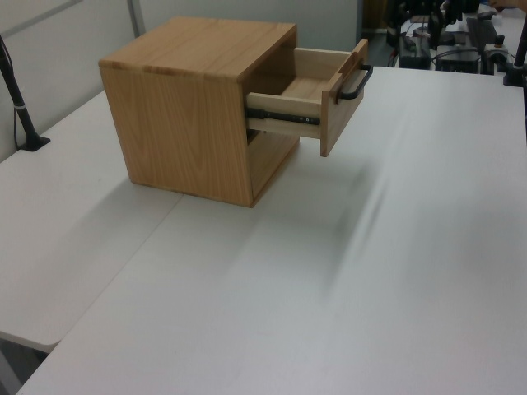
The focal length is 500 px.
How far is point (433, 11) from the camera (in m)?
0.97
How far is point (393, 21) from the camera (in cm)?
96.8
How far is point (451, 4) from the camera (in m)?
0.97
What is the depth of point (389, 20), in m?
0.96
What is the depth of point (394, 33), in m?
0.98
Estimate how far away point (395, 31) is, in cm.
98.1
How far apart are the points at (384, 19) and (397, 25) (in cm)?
2.7
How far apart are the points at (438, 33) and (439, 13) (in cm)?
4.4
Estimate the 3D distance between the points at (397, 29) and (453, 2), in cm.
11.7
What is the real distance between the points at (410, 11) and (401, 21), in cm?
2.5
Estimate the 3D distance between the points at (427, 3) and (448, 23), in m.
0.07
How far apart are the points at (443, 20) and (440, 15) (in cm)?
2.0
